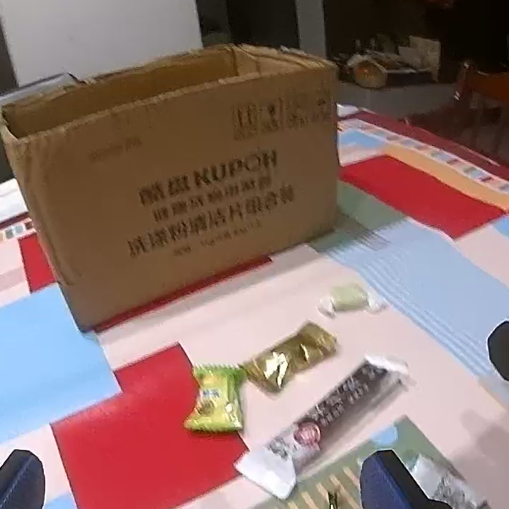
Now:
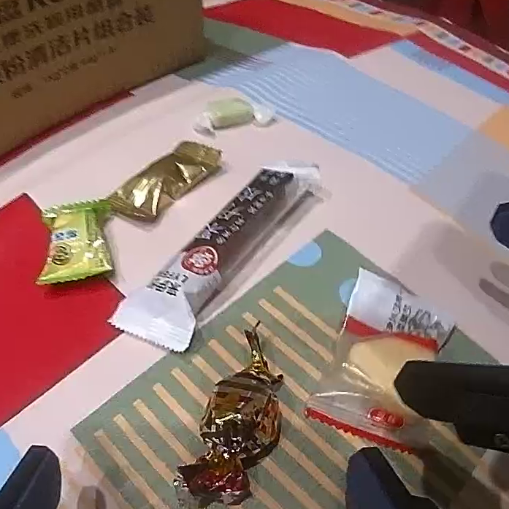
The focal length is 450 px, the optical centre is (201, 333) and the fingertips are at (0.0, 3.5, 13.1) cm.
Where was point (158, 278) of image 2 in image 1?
[274, 442]
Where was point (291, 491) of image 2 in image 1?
out of view
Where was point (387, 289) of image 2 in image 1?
[435, 472]
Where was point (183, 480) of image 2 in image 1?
out of view
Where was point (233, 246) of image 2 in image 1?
[333, 426]
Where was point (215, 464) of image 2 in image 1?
out of view
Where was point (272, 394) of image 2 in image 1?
out of view
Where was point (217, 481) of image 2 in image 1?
out of view
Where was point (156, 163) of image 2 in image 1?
[285, 341]
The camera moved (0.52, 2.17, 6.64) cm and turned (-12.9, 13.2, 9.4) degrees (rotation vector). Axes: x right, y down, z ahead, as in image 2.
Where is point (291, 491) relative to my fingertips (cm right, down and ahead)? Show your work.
Match in image 1: out of view, so can't triangulate
Estimated depth ≈ 13.1 cm
Right of the camera ≈ 2.7 cm
Down from the camera ≈ 4.9 cm
Offset = (right, down, depth) - fingertips = (2.7, 4.9, 13.1) - (0.0, 3.5, 13.1) = (2.7, 1.4, 0.0) cm
Between the fingers? maybe
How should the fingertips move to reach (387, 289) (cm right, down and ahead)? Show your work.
Match in image 1: (435, 472)
Lens distortion: too large to triangulate
Estimated depth ≈ 15.4 cm
Right of the camera ≈ 6.8 cm
Down from the camera ≈ -1.6 cm
Offset = (right, down, depth) - fingertips = (6.8, -1.6, 15.4) - (0.0, 3.5, 13.1) = (6.8, -5.1, 2.3) cm
Between the fingers? no
